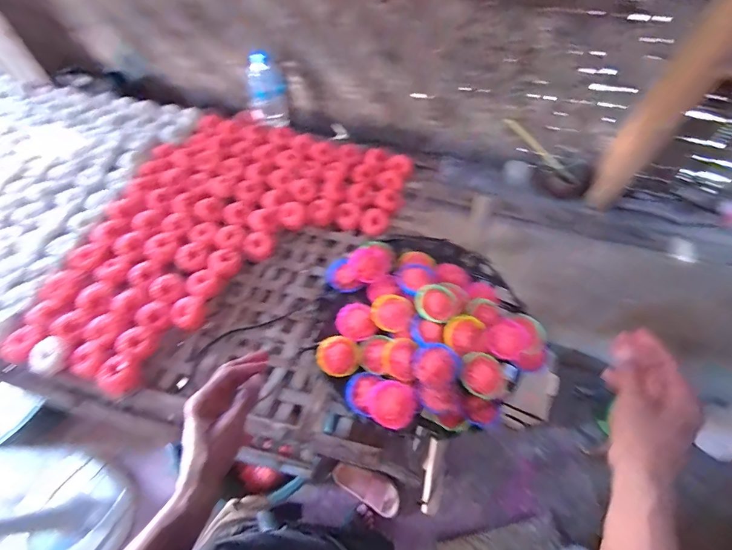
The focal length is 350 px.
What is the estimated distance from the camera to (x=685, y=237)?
2.907ft

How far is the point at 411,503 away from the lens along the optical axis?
48.39 inches

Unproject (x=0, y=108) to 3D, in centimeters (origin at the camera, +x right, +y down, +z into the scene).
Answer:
(-83.2, -37.8, 79.8)

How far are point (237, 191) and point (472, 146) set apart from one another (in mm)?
588

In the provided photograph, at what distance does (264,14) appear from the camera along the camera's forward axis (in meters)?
0.795

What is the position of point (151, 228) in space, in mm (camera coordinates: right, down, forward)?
(-384, -84, 627)

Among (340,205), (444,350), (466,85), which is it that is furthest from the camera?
(466,85)

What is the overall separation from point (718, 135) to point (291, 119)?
97.7 cm

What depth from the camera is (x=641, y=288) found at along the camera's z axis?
1.032m

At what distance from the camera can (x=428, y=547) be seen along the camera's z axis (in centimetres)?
118.3

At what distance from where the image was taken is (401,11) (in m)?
0.689

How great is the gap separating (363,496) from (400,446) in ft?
0.693

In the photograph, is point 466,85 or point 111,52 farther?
point 111,52

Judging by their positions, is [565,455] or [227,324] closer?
[227,324]

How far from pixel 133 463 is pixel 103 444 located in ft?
0.445

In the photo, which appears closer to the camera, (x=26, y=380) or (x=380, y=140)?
(x=26, y=380)

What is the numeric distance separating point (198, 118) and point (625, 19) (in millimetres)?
849

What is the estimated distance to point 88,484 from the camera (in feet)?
4.031

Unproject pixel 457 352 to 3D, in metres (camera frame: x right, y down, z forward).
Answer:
(0.132, 0.112, 0.507)

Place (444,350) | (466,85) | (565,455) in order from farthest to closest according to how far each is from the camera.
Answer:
(565,455) → (466,85) → (444,350)

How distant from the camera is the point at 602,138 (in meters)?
0.785

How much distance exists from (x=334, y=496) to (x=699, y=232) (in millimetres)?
1347

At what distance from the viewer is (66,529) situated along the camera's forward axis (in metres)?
1.155
